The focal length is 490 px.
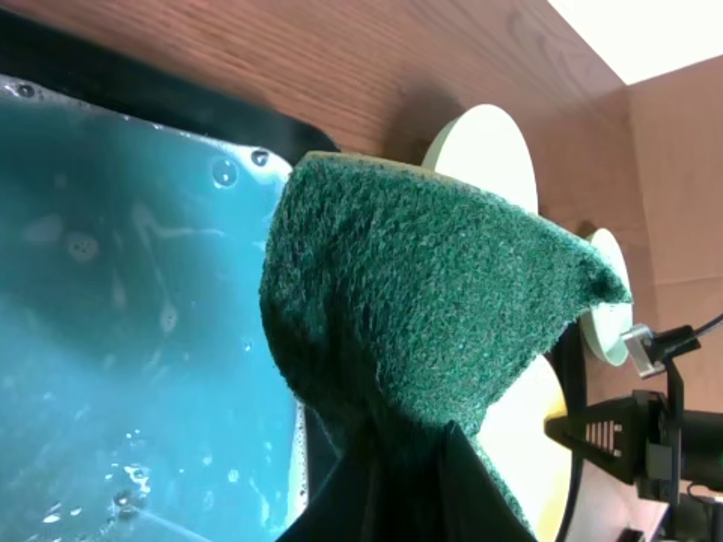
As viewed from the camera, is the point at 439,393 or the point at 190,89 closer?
the point at 439,393

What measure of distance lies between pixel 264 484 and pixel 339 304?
189 millimetres

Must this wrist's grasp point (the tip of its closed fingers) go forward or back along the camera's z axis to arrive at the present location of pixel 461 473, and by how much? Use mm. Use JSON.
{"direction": "back", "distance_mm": 26}

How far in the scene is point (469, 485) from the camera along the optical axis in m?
0.065

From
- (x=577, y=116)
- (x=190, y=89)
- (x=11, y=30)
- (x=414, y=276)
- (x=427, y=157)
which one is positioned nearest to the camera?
(x=414, y=276)

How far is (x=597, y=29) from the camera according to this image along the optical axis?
76.6cm

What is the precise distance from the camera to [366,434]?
3.32 inches

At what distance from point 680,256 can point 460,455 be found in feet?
3.280

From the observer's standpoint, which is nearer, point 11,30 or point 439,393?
point 439,393

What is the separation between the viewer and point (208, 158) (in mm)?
248

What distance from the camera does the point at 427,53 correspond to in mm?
412

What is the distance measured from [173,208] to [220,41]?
9.9 centimetres

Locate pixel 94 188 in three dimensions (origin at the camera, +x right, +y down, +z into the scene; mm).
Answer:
(-108, -33, 209)

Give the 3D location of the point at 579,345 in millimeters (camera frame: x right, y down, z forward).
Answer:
(264, 91, 569)

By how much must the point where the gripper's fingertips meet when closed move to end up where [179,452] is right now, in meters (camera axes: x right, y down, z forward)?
(-0.087, 0.045, 0.125)

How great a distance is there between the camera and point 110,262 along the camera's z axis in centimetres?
21.0

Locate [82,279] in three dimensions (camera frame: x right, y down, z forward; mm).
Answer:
(-109, 3, 202)

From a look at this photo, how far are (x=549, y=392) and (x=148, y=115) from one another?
38.3 centimetres

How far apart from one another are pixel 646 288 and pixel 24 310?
0.944 metres

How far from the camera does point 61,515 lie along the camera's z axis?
0.615 ft

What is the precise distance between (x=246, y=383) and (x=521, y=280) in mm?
186

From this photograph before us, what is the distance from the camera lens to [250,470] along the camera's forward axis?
9.54 inches

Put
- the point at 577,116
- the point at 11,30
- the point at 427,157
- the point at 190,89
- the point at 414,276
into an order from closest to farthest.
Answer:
the point at 414,276 → the point at 11,30 → the point at 190,89 → the point at 427,157 → the point at 577,116

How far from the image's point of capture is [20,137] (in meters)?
0.193

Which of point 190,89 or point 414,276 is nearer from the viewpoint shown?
point 414,276

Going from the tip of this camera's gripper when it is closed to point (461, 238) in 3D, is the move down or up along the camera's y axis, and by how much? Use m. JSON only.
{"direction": "up", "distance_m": 0.040}

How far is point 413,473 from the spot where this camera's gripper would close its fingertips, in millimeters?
10
